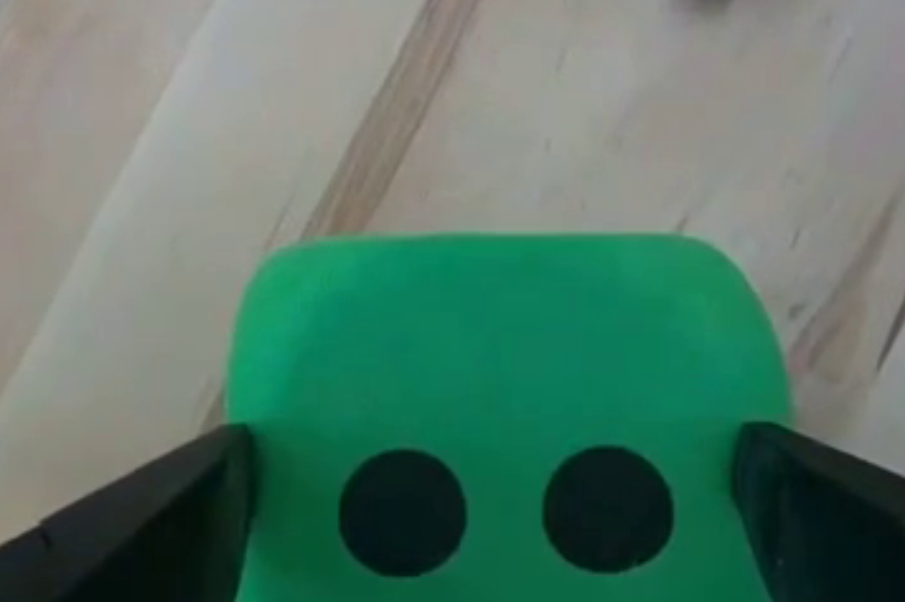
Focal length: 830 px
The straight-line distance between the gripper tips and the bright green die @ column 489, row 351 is 1.4 centimetres.
